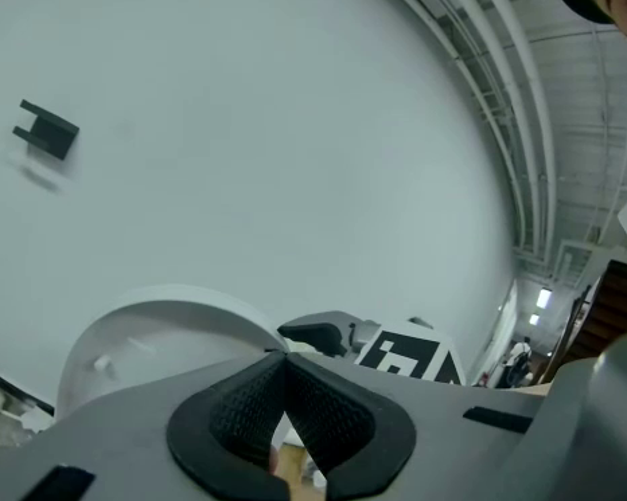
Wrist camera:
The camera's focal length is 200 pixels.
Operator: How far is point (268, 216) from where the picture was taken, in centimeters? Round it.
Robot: roughly 58 cm
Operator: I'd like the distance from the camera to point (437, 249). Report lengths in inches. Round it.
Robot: roughly 42 in
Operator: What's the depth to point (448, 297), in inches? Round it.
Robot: roughly 50 in
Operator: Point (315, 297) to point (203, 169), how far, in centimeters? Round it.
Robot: roughly 55 cm
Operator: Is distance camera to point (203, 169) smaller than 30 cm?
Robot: no
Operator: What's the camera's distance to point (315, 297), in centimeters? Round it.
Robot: roughly 73 cm
